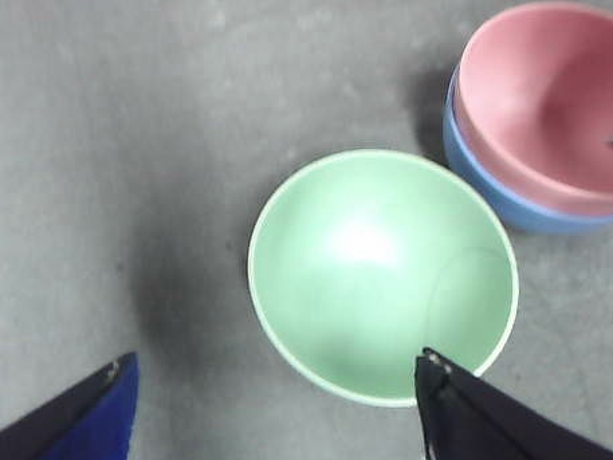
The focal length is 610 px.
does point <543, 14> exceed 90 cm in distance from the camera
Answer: no
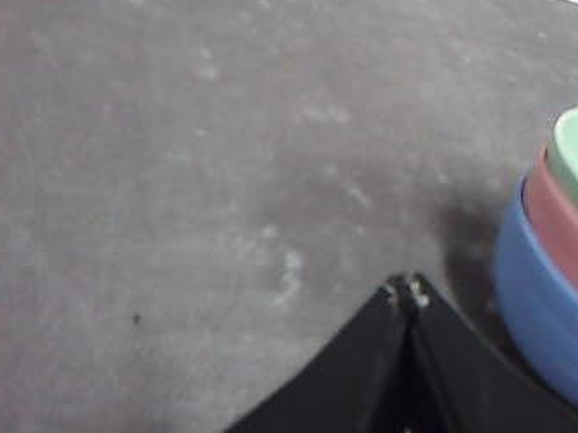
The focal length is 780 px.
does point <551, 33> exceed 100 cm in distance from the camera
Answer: no
